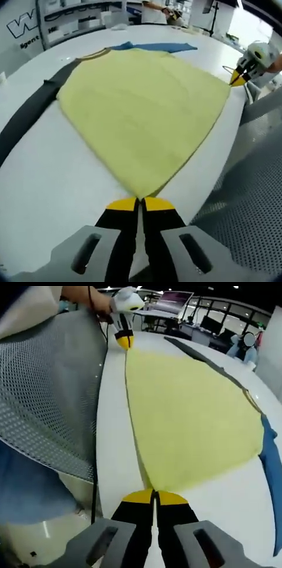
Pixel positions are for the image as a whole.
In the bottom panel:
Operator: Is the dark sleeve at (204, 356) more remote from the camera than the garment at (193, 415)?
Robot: yes
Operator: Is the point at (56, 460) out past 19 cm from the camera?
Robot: no
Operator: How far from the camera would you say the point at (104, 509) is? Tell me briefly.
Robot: I'd say 10.6 cm.
